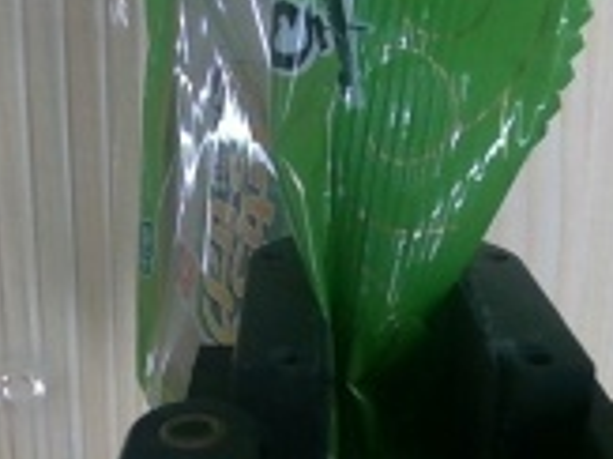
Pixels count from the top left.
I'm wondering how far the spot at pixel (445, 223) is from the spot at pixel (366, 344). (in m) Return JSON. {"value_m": 0.016}
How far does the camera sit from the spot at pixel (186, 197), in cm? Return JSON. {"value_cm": 16.6}
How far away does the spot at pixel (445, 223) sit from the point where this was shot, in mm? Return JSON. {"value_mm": 88}
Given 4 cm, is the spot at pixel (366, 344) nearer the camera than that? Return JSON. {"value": false}
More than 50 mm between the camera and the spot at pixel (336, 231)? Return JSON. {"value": true}
